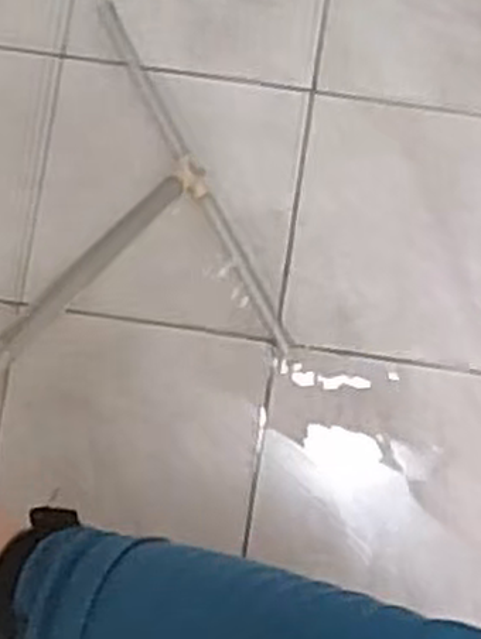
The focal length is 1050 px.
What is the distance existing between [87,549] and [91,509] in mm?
817

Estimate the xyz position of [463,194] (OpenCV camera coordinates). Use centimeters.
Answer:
(24.8, -13.9, 118.0)

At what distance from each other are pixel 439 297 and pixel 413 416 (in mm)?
135

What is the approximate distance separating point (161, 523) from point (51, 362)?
21.7 cm

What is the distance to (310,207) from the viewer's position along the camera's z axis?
1190 millimetres

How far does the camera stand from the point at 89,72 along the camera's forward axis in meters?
1.22

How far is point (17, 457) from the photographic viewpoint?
3.810 feet

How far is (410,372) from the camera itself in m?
1.18

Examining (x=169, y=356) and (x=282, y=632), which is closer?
(x=282, y=632)

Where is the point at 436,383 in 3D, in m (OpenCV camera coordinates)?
(0.217, 0.072, 1.172)

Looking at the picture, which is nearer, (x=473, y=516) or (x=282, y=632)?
(x=282, y=632)

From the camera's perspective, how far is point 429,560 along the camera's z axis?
115.4 centimetres

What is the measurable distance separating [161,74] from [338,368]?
1.294 feet

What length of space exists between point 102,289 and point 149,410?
5.71 inches

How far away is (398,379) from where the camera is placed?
1176 mm

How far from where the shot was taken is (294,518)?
1.16 meters

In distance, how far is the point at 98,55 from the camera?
121.4 centimetres

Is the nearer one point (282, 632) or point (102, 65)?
point (282, 632)

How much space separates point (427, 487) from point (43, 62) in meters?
0.66

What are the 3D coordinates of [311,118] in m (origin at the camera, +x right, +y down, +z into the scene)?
(0.081, -0.229, 1.198)

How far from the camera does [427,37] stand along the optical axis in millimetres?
1188
